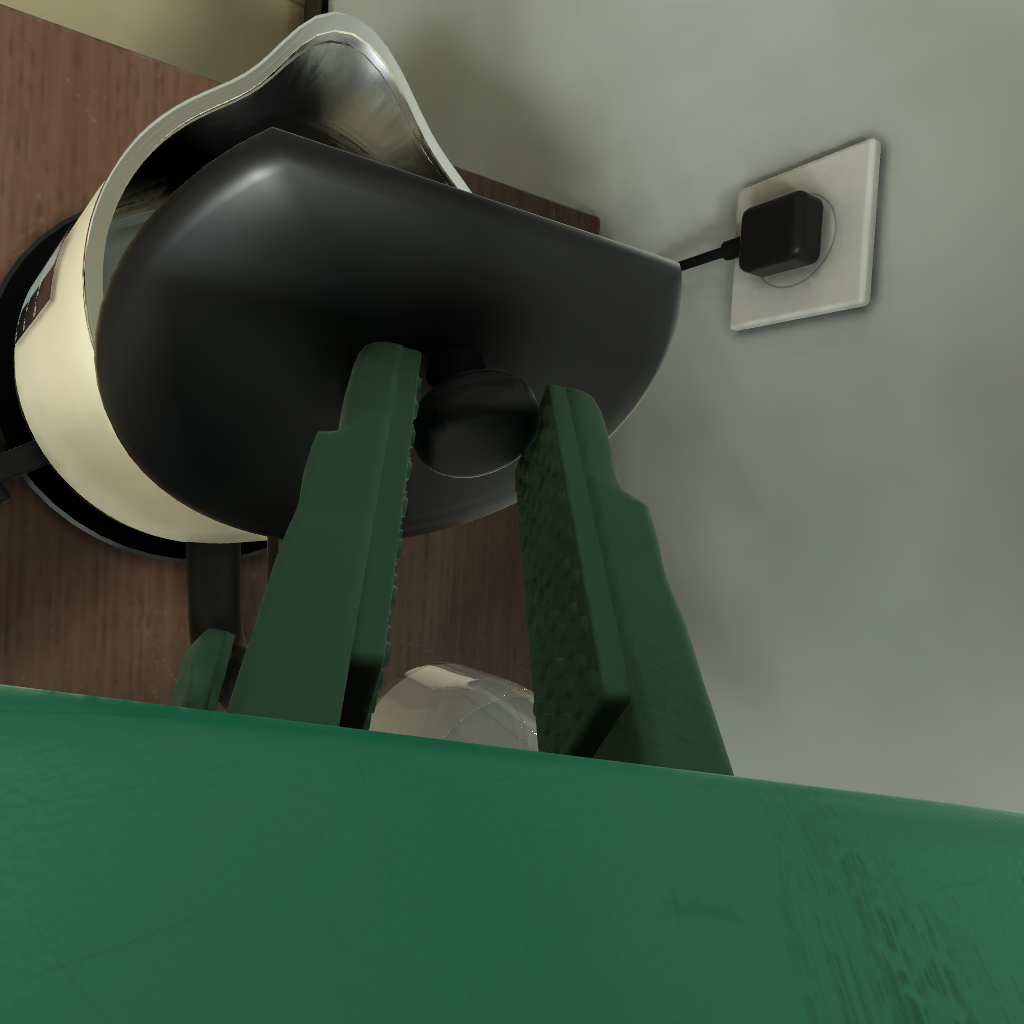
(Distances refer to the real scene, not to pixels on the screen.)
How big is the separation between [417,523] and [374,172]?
94 mm

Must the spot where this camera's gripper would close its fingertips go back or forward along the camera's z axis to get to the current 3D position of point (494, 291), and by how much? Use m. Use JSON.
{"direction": "back", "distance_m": 0.022}

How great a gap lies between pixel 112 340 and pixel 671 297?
0.340ft

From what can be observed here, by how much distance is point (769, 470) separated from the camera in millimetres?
399

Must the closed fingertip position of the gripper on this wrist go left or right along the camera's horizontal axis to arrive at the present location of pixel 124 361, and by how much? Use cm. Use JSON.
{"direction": "left", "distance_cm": 5.6}

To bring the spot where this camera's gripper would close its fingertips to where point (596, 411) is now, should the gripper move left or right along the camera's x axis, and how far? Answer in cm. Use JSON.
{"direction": "right", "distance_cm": 2.4}

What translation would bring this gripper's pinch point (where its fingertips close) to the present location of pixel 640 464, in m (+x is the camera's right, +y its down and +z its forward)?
(0.100, -0.006, 0.343)

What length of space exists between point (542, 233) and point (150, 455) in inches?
3.35

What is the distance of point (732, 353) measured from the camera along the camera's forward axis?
1.389ft

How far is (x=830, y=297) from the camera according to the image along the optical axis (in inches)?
14.22

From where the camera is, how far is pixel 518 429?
0.12 m

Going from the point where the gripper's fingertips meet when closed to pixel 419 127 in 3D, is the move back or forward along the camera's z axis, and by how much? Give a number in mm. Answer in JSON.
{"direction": "forward", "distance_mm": 53}

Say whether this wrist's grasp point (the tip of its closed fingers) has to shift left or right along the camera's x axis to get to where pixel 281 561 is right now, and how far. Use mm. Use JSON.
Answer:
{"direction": "left", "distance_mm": 17}

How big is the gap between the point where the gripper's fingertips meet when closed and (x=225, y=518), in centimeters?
6.5

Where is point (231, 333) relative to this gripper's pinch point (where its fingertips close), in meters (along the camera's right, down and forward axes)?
(-0.037, -0.001, -0.032)

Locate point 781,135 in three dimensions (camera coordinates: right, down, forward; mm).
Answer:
(157, -220, 399)

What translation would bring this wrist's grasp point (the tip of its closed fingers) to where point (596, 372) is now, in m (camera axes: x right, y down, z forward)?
(0.027, -0.003, 0.005)

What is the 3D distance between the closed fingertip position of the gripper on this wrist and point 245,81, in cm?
10.1

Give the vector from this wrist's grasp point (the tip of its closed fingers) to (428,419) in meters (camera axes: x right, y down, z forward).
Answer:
(-0.006, 0.012, -0.027)

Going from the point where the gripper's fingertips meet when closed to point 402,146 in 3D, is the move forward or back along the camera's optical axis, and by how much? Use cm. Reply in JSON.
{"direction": "forward", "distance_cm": 6.3}
